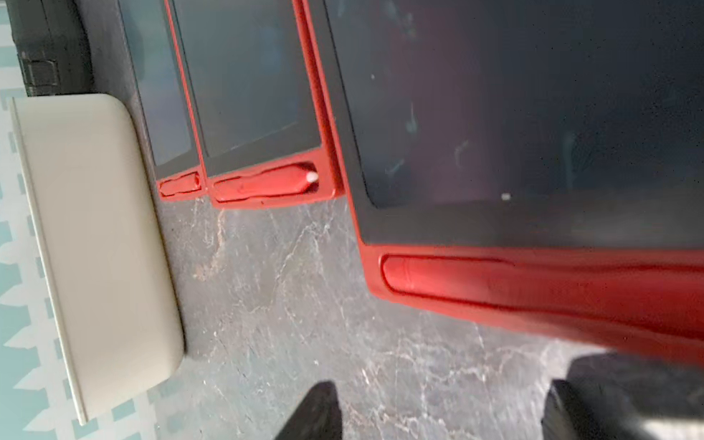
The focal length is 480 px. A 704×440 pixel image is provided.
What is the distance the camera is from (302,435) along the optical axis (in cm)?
8.6

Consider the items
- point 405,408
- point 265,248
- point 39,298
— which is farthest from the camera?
point 39,298

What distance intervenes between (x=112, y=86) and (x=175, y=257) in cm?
21.1

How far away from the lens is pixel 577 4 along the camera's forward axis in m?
0.068

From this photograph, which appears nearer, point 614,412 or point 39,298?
point 614,412

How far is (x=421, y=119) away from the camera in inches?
4.31

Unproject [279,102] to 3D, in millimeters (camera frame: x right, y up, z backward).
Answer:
(-24, 39, -173)

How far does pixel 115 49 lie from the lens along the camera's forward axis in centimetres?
46.1

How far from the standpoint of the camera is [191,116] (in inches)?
10.94

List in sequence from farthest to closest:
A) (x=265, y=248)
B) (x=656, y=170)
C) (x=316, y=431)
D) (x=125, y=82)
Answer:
1. (x=125, y=82)
2. (x=265, y=248)
3. (x=316, y=431)
4. (x=656, y=170)

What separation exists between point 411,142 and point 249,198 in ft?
0.397

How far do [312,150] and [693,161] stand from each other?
116 millimetres

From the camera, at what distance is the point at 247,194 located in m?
0.222

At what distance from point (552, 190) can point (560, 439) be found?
0.135 ft

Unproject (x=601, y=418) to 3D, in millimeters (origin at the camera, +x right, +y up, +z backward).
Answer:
(46, -34, -87)

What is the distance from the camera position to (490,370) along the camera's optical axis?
11.2 centimetres

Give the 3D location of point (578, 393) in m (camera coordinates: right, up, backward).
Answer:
(0.044, -0.031, -0.090)

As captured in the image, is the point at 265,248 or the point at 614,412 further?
the point at 265,248

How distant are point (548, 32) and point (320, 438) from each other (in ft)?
0.245

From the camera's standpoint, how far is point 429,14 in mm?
98

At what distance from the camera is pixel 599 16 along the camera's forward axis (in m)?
0.065

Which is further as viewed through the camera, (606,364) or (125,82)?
(125,82)

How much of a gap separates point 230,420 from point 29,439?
0.652 meters
